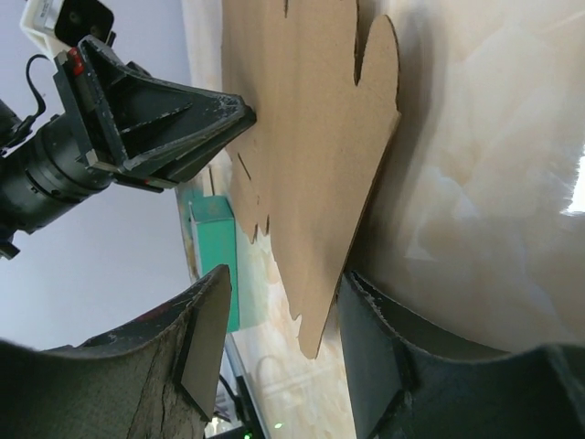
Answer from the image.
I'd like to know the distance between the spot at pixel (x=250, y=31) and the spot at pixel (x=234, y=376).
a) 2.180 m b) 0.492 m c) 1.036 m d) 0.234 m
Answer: b
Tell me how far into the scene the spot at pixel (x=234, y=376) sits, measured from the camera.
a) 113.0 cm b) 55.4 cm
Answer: b
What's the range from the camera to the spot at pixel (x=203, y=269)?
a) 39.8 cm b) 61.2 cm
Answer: a
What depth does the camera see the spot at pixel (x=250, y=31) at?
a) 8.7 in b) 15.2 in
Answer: a
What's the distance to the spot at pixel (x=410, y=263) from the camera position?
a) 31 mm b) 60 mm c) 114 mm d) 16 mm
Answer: c
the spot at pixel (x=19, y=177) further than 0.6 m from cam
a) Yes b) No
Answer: b
